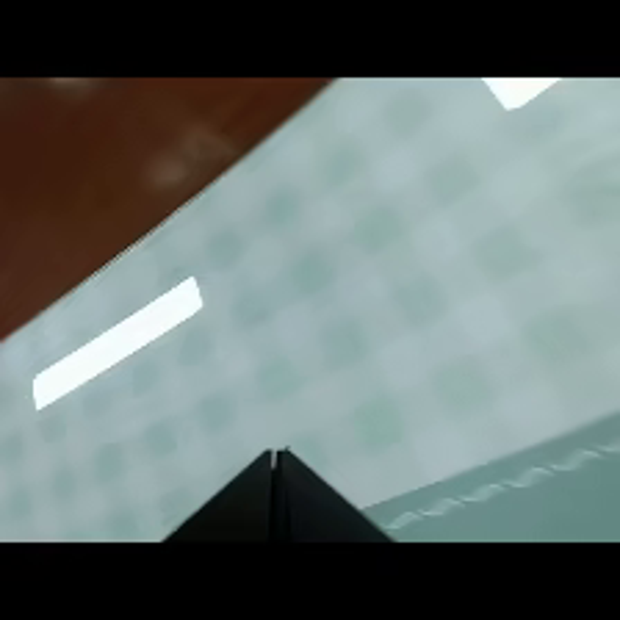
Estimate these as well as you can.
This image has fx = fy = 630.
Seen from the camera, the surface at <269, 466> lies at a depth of 18 cm.
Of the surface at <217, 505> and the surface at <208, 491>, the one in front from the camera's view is the surface at <217, 505>.
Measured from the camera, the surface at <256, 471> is 18 cm away.
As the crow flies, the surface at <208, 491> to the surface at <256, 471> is 41 cm.
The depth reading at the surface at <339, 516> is 14 cm.
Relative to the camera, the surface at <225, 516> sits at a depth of 14 cm.
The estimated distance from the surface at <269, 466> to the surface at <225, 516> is 4 cm.
